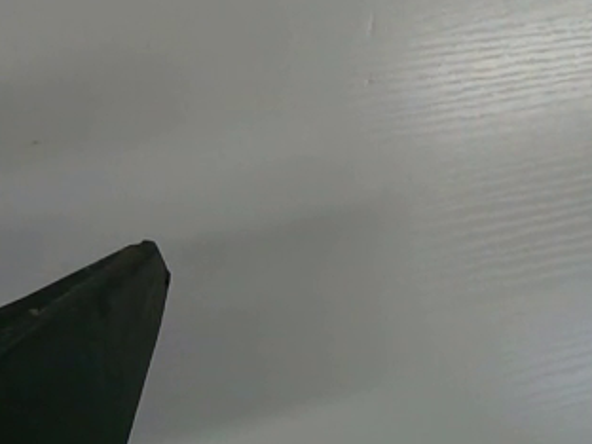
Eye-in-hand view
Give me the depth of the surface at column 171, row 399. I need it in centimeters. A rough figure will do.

29 centimeters

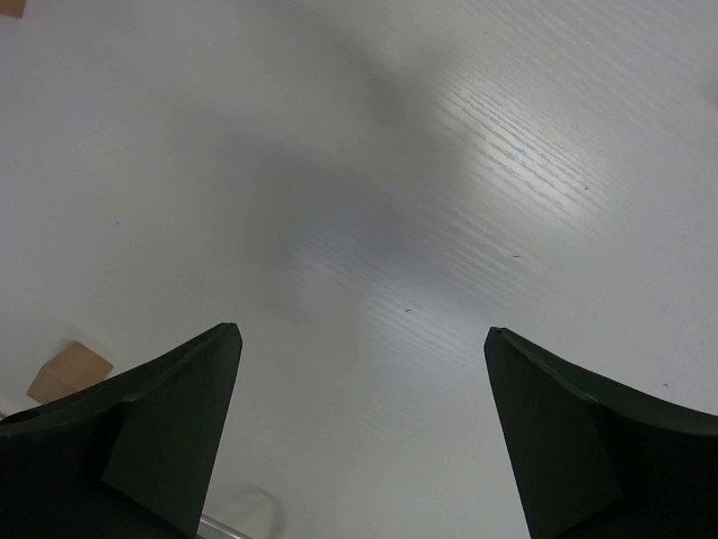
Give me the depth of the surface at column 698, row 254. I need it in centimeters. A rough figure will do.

23 centimeters

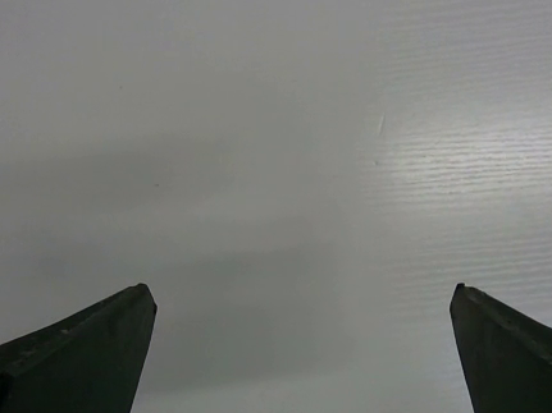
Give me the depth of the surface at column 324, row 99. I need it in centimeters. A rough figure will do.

27 centimeters

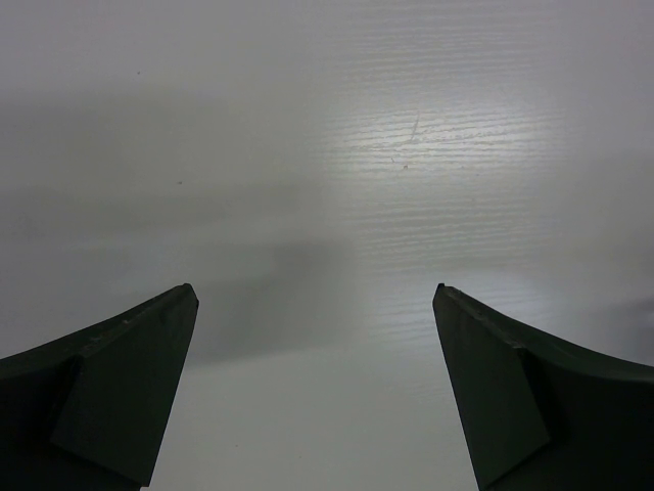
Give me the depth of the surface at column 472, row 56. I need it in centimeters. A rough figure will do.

21 centimeters

